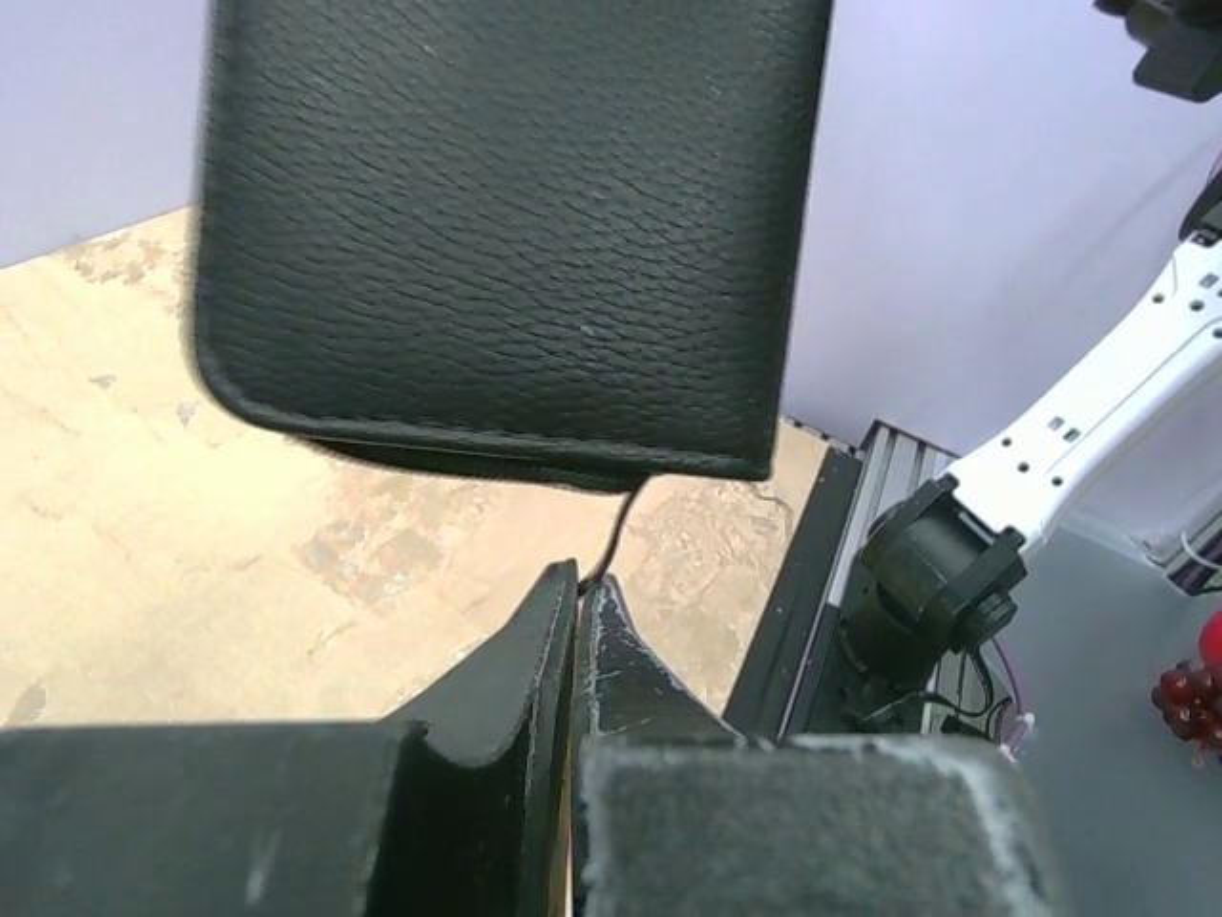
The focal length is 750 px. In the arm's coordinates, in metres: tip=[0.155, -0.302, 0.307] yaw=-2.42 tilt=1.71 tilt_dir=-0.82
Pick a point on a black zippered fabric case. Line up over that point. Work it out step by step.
Black zippered fabric case: at (503, 228)
Going straight down, the gripper lands at: (582, 587)
Gap right in the image ≈ -0.025 m
Gap up in the image ≈ 0.019 m
Image right, in the arm's axes = (cos(yaw), sin(yaw)) = (cos(-2.42), sin(-2.42)) = (-0.751, -0.661)
Image up, in the arm's axes = (-sin(yaw), cos(yaw)) = (0.661, -0.751)
Move = gap right × image right + gap up × image up = -0.025 × (-0.751, -0.661) + 0.019 × (0.661, -0.751) = (0.031, 0.002) m
Goal = tip + move = (0.155, -0.302) + (0.031, 0.002) = (0.186, -0.300) m
Distance to move = √(0.031² + 0.002²) = 0.031 m
Lined up already (within 0.02 m)? 0.031 ≥ 0.02, so no
